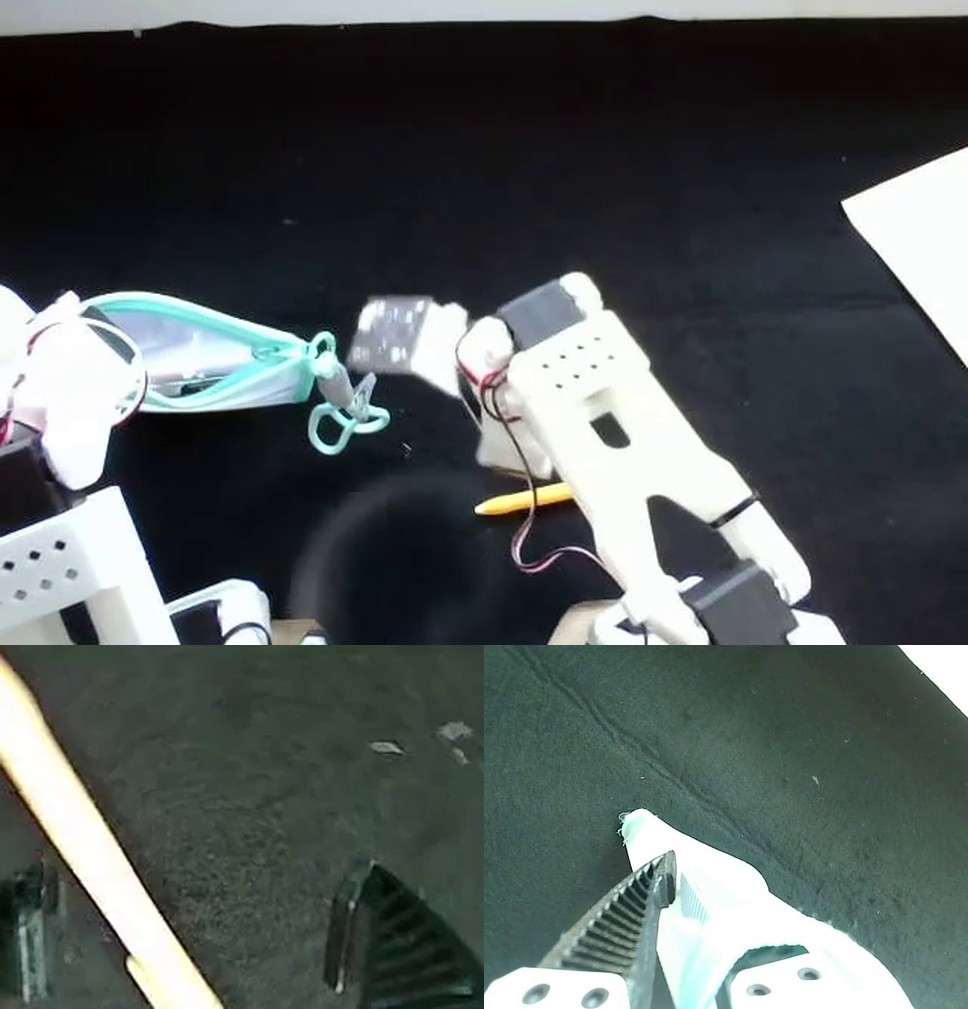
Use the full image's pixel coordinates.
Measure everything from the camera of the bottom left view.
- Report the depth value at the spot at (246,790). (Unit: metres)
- Roughly 0.200 m.
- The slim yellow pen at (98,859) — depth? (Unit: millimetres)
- Roughly 204 mm.
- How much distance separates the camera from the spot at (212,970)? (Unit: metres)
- Roughly 0.226 m.
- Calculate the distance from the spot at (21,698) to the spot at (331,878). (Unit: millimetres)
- Roughly 87 mm.
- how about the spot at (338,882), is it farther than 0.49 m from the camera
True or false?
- False.
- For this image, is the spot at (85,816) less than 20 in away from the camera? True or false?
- True.
